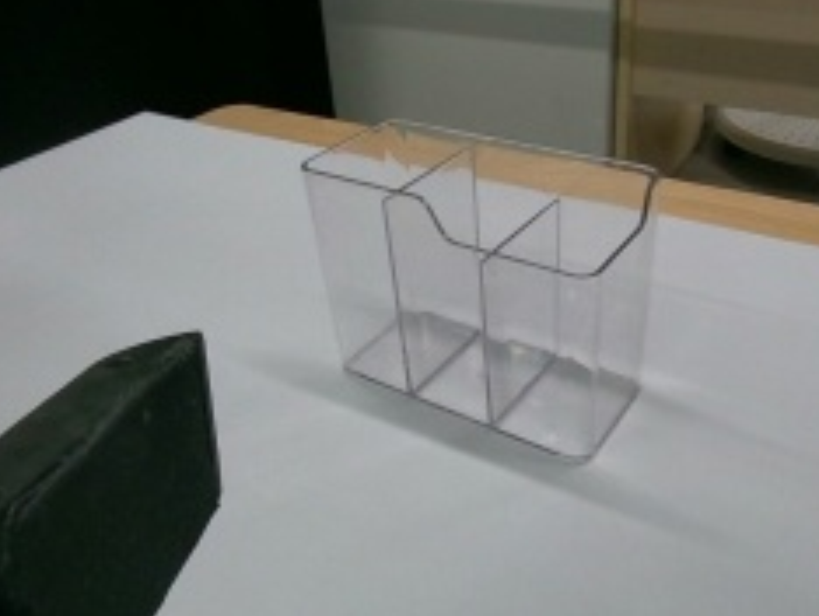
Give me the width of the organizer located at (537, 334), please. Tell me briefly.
About 5 in across.

